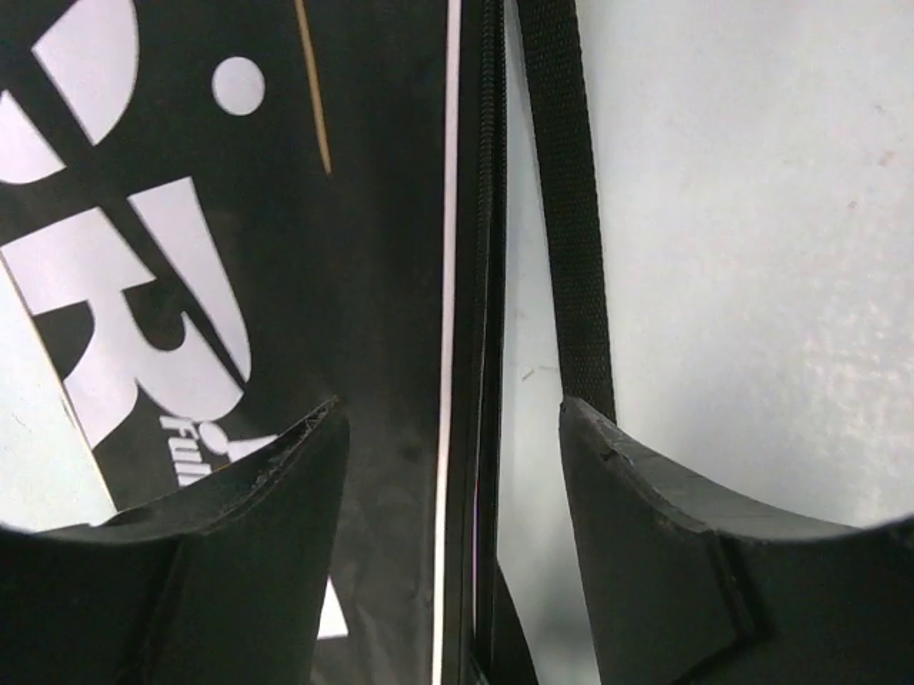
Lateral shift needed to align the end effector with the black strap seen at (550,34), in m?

0.029 m to the right

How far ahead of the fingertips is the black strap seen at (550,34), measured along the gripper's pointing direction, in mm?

92 mm

